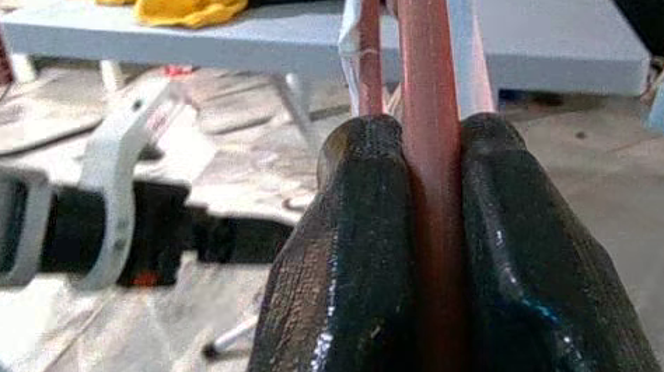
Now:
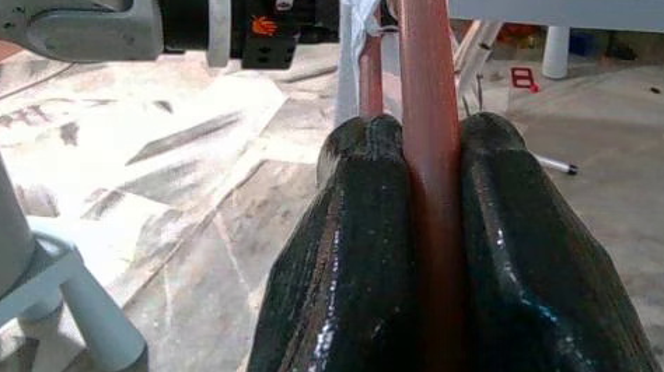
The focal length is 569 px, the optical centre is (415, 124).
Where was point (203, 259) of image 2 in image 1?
[123, 328]
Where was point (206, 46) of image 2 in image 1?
moved
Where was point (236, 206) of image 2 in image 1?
hidden
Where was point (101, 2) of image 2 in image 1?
moved
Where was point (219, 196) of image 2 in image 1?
hidden
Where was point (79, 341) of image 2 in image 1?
out of view
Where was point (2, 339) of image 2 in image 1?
out of view
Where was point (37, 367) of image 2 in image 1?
out of view
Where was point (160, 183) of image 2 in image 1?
hidden
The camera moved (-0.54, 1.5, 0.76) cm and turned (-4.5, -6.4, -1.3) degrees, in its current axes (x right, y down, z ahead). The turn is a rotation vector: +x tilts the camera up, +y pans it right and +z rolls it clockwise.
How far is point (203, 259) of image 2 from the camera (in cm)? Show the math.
In image 1: (123, 328)
Lens distortion: small
Corrected for the turn = (123, 328) rotated by (4.5, 6.4, 1.3) degrees = (201, 265)
Parallax in y = 265 − 259 = 6 px, too small to triangulate
Estimated depth ≈ 123.7 cm
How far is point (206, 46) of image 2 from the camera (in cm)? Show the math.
In image 1: it moved, so can't triangulate
Estimated depth ≈ 31.6 cm
